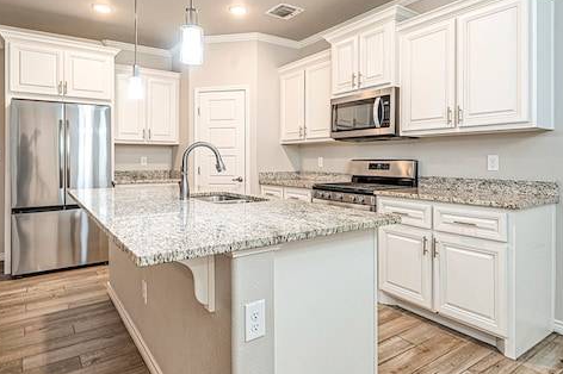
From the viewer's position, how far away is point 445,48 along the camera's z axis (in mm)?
2687

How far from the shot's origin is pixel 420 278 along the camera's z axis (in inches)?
104

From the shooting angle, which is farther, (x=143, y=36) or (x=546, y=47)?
(x=143, y=36)

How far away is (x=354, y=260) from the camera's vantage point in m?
1.57

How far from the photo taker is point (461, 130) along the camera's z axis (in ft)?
8.74

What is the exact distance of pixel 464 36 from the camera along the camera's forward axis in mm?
2554

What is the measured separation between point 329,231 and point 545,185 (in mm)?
1963

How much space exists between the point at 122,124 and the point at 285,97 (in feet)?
6.47

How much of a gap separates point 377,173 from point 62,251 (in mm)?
3201

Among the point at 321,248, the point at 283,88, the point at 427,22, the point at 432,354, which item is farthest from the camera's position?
the point at 283,88

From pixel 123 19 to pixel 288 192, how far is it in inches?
98.6

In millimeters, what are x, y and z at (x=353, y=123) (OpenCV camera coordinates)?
(655, -586, 3388)

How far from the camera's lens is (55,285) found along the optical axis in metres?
3.33

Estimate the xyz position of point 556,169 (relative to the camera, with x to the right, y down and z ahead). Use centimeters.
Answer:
(177, -12, 247)

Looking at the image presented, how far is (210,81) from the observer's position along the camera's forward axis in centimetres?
439

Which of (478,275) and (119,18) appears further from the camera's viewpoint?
(119,18)

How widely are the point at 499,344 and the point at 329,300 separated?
4.74ft

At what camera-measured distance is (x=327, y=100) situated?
385 cm

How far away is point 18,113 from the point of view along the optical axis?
338cm

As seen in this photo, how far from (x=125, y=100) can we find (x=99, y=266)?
1.91 meters

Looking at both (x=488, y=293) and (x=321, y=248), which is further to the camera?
(x=488, y=293)

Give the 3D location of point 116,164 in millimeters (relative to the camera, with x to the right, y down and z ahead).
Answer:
(-2063, -279, 4565)

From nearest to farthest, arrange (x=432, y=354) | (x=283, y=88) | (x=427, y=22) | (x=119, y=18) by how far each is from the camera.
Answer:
(x=432, y=354), (x=427, y=22), (x=119, y=18), (x=283, y=88)
